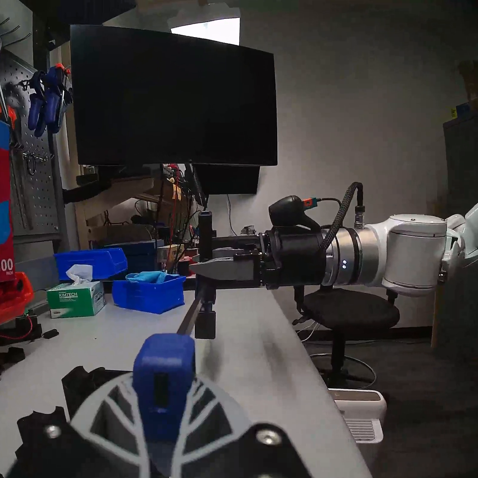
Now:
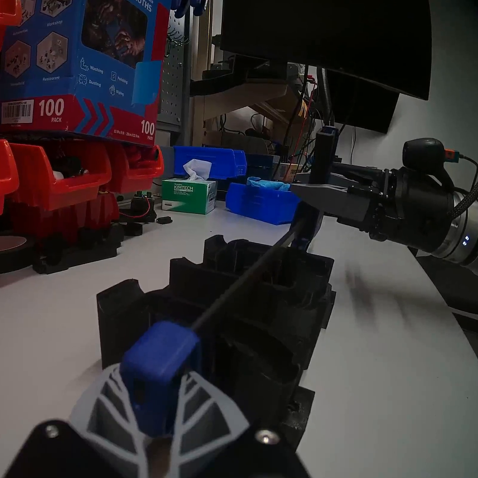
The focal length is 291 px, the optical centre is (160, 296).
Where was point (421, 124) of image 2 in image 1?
[285, 177]
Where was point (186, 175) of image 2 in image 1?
[71, 280]
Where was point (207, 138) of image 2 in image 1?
[92, 234]
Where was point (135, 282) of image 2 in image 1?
out of view
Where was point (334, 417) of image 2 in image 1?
out of view
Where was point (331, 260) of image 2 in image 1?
hidden
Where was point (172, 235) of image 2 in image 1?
[59, 349]
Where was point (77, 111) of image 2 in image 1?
out of view
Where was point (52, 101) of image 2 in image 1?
out of view
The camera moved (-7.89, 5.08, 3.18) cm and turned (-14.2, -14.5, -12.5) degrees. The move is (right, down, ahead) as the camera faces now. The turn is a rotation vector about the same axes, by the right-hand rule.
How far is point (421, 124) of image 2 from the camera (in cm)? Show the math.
In image 1: (285, 177)
Lens distortion: too large to triangulate
Depth ≈ 169.9 cm
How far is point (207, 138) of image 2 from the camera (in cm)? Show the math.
In image 1: (92, 234)
Lens distortion: too large to triangulate
Depth ≈ 115.1 cm
